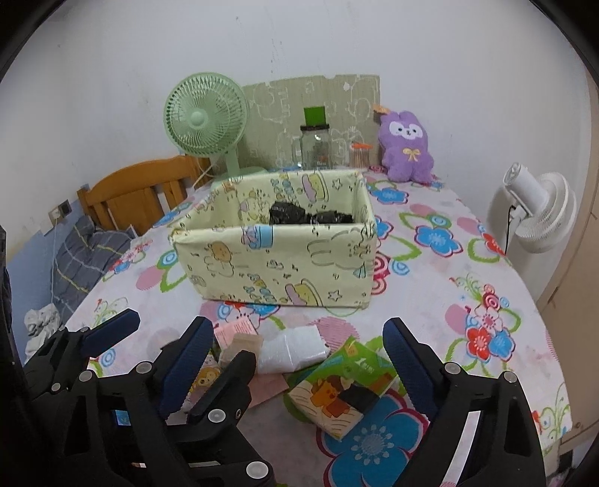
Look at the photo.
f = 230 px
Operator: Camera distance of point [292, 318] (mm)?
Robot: 230 millimetres.
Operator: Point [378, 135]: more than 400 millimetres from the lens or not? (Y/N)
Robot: Y.
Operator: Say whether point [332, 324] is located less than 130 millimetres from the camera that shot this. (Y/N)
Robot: N.
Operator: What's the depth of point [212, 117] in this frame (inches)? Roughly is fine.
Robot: 16 inches.
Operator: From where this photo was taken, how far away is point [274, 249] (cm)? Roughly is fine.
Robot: 19 centimetres.
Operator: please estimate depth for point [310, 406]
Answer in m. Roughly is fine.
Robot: 0.14 metres.
